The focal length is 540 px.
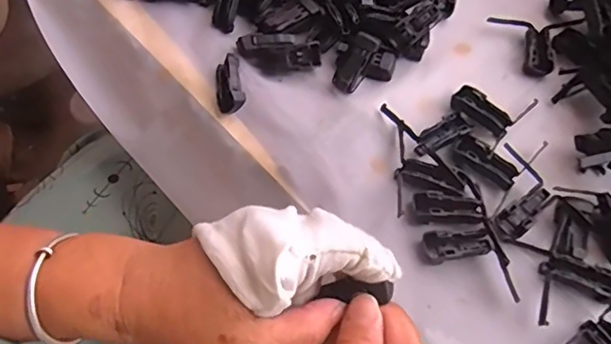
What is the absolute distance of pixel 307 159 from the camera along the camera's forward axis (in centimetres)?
40.2

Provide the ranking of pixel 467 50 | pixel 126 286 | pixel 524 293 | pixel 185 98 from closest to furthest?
1. pixel 126 286
2. pixel 524 293
3. pixel 185 98
4. pixel 467 50

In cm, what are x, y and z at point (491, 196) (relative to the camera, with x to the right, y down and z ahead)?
(13.3, 1.8, 41.3)

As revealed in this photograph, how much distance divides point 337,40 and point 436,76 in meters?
0.085

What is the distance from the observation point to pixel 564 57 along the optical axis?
47.7 cm

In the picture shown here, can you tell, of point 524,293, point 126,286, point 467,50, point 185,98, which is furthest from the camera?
point 467,50

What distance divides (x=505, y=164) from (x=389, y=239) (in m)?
0.106

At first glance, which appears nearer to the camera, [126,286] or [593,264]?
[126,286]

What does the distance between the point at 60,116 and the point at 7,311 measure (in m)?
0.727

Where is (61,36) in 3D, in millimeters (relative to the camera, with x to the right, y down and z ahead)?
(-213, -118, 451)

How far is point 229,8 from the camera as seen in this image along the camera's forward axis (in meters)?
0.442

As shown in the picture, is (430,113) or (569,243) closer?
(569,243)

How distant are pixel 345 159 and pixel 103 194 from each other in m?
0.214

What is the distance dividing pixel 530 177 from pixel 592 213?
1.80 inches

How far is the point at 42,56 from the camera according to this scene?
0.883 meters

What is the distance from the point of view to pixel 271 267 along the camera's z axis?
22.9 centimetres

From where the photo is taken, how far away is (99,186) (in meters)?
0.457

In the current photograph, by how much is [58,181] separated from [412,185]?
12.04 inches

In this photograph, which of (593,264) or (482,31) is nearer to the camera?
(593,264)

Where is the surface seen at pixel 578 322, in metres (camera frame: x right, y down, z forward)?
(0.175, 0.097, 0.377)

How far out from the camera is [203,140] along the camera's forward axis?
1.378ft

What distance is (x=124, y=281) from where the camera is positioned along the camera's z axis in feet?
0.832

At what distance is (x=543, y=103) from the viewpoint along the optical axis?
0.458 m
